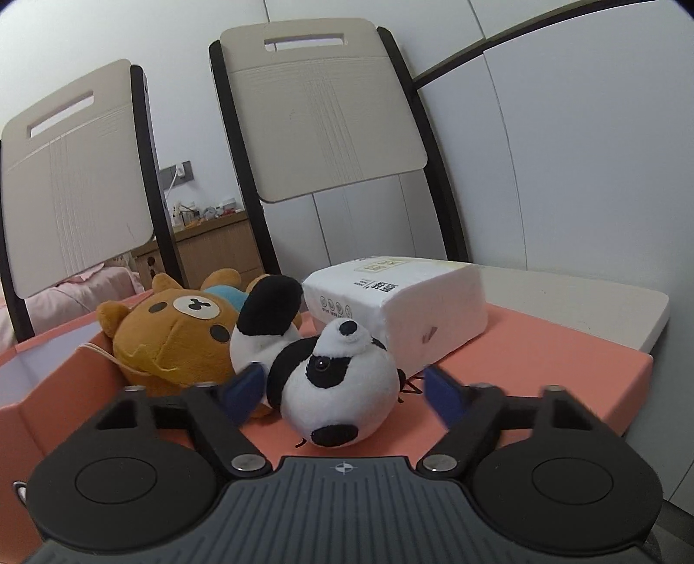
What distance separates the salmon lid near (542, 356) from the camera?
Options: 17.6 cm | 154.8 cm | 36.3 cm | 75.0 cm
17.6 cm
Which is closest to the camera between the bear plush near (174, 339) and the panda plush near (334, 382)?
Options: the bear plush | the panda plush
the panda plush
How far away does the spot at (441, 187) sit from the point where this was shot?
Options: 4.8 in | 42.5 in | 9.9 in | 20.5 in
20.5 in
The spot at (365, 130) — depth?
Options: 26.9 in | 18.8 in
18.8 in
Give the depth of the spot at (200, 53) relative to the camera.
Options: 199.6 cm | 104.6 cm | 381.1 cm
104.6 cm
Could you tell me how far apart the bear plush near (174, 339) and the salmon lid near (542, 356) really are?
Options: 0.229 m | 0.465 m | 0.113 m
0.229 m
